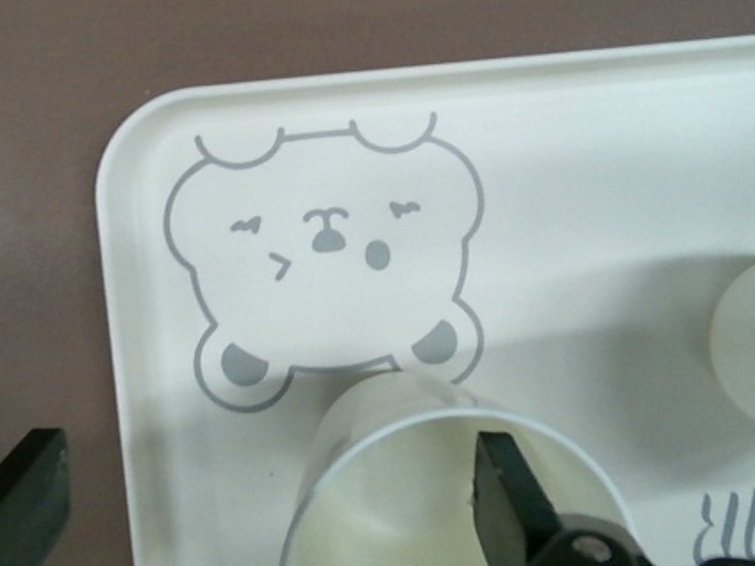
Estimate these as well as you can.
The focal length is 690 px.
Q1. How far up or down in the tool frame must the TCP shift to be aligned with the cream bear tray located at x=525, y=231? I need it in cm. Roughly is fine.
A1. 5 centimetres up

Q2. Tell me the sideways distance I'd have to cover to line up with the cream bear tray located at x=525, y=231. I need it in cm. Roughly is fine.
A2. 8 centimetres to the right

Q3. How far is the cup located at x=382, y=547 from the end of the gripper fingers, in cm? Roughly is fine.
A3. 8 centimetres

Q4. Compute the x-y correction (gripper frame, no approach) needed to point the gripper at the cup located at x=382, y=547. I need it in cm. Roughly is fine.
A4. 3 centimetres to the right and 5 centimetres down

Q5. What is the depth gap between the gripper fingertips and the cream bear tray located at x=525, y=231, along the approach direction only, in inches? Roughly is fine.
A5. 3 inches

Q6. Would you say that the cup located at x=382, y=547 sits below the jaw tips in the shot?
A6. yes

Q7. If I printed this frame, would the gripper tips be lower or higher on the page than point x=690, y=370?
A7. lower

